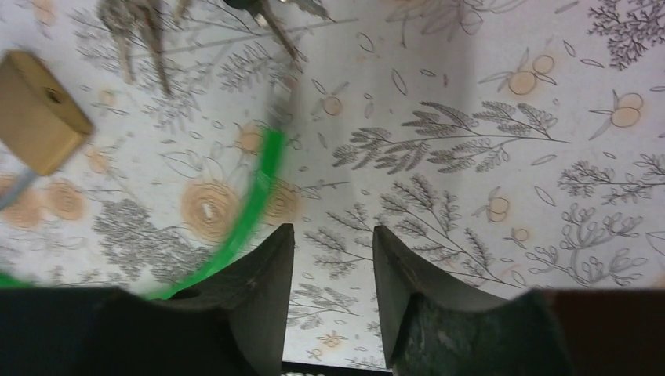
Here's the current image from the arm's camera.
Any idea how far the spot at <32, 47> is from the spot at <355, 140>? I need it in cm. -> approximately 19.3 cm
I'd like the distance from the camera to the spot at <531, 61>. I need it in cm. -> approximately 15.1 cm
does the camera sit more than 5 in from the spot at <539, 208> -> yes
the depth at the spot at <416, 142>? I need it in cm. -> approximately 17.0 cm
